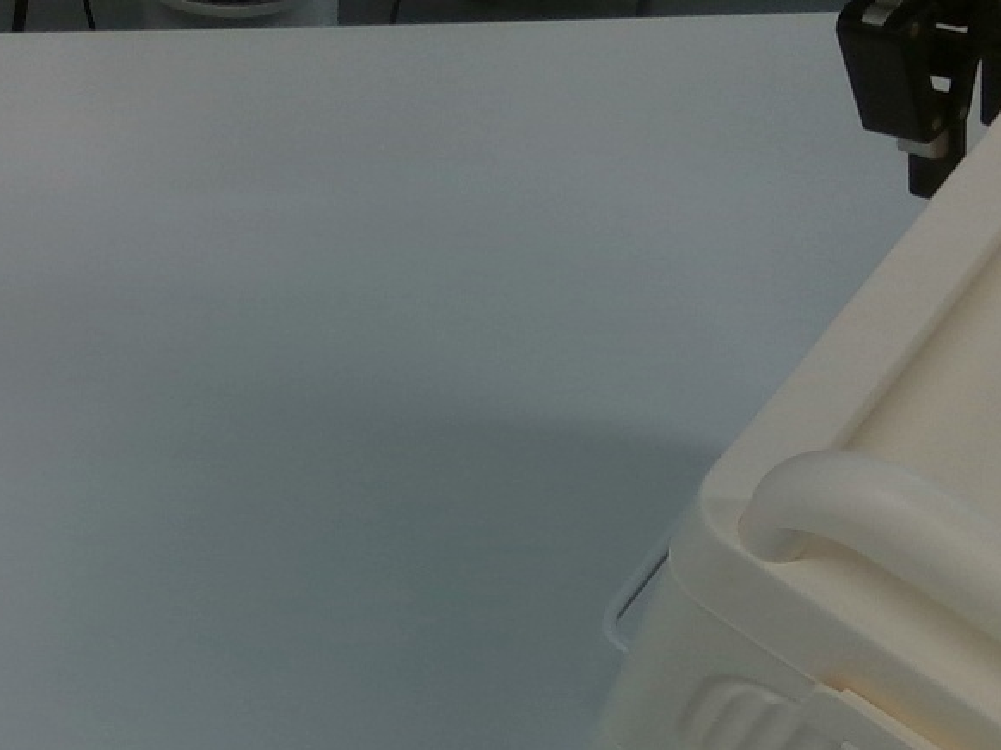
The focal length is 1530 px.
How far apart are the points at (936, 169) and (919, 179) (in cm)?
1.2
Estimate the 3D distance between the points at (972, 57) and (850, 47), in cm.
4.8
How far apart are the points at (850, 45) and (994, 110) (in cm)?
11.9
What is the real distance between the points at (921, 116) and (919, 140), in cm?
3.7
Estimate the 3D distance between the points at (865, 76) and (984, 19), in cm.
4.6
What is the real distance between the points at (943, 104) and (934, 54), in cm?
1.9
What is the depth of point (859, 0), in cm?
54.2
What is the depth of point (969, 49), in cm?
56.2
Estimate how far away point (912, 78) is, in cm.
55.0
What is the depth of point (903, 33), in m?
0.534
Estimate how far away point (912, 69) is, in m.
0.547
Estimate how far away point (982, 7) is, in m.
0.553
